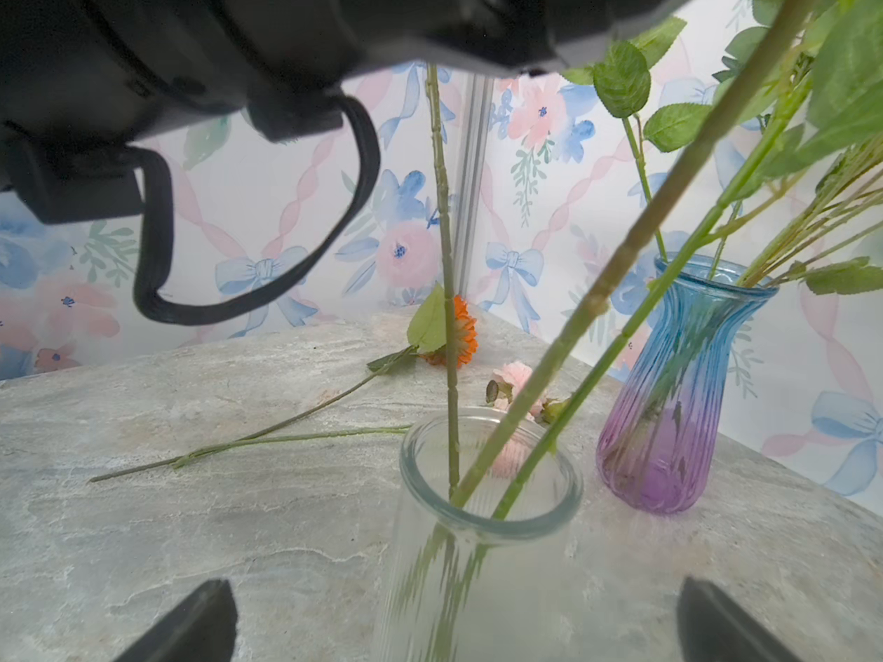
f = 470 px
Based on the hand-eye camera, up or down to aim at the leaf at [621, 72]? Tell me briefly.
Up, as the camera sees it.

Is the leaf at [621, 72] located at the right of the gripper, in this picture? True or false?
True.

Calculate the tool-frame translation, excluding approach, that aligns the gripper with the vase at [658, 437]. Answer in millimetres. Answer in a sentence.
Move the gripper 195 millimetres to the right and 194 millimetres down.

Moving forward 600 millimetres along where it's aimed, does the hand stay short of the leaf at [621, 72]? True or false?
False.

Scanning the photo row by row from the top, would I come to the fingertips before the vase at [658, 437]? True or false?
False.

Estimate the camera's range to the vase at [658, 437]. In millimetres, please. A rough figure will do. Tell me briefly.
That's 446 millimetres.

